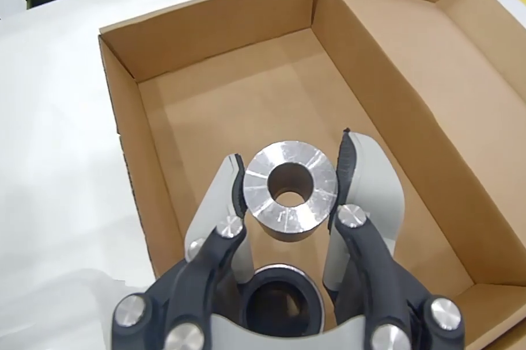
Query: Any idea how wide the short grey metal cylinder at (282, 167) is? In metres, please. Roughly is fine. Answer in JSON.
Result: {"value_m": 0.04}
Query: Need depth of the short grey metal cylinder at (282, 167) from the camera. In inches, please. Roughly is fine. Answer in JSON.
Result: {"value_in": 5}
